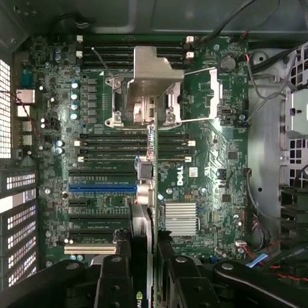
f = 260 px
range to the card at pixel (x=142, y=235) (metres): 0.143
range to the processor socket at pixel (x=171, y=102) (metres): 0.348
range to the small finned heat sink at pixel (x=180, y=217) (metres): 0.355
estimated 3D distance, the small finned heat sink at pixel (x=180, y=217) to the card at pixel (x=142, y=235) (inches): 8.8
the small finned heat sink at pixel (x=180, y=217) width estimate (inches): 1.6
